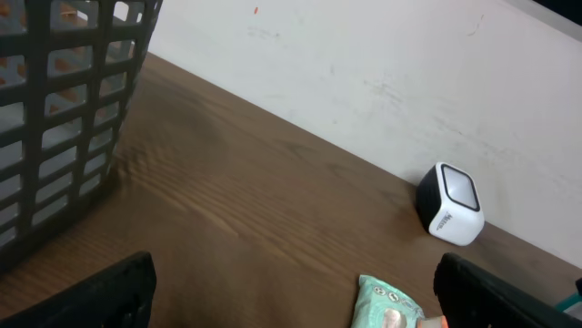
depth reading for the point at x=15, y=178 - 16.0 cm.
the point at x=229, y=120 camera distance - 51.0 cm.
the point at x=260, y=308 camera range - 26.1 cm.
depth to the point at x=219, y=304 - 24.8 cm.
nearer to lens (the point at x=53, y=302 / the point at x=124, y=169) - The point at x=53, y=302.
the point at x=194, y=99 depth (from camera) - 51.5 cm.
